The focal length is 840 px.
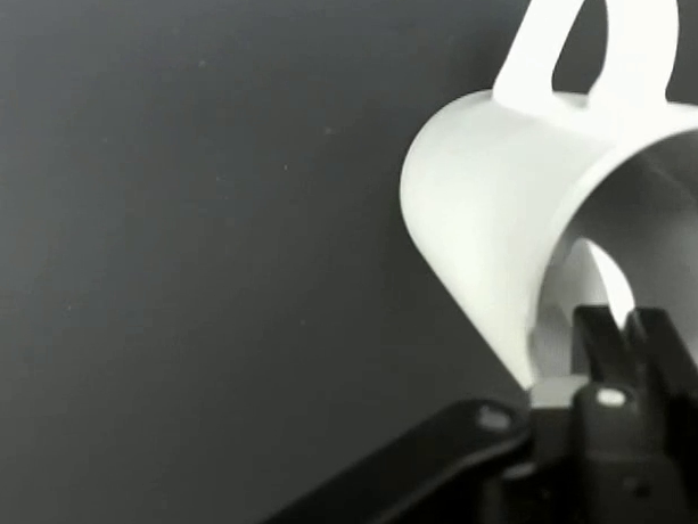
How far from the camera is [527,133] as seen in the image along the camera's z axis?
0.690 feet

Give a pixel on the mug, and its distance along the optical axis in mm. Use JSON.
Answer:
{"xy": [490, 185], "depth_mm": 207}

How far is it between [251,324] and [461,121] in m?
0.101

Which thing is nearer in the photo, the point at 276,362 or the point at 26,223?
the point at 26,223

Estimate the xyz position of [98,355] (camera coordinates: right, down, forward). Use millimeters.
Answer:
(-80, 31, 289)

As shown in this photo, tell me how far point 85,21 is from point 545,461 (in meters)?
0.200

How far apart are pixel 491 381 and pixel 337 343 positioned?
0.065 metres

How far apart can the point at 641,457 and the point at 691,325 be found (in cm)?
14.0

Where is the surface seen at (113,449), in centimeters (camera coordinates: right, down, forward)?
(-7.9, 6.4, 30.0)

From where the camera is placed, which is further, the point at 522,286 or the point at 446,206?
the point at 446,206

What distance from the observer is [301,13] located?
0.269 m

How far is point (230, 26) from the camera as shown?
266 mm

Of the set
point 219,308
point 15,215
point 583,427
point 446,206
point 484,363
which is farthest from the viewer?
point 484,363

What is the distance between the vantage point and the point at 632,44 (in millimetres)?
186

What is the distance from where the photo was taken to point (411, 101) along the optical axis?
284mm

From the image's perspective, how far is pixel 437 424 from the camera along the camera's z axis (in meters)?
0.120

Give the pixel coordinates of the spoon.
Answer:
(613, 281)

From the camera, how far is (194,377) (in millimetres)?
299

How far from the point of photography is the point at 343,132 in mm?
283
